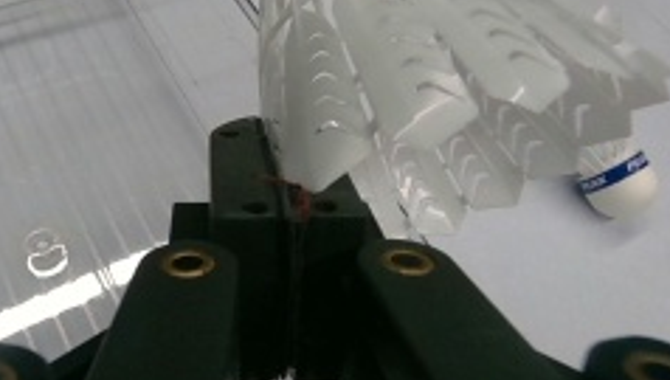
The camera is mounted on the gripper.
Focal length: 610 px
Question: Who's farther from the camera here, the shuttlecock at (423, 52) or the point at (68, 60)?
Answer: the point at (68, 60)

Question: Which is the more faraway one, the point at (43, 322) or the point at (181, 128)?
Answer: the point at (181, 128)

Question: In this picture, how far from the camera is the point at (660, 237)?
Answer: 277mm

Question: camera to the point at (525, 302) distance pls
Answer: 243mm

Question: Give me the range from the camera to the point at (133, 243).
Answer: 212mm

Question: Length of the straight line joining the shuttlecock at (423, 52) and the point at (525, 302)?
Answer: 172mm

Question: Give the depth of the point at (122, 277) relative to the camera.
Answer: 204mm

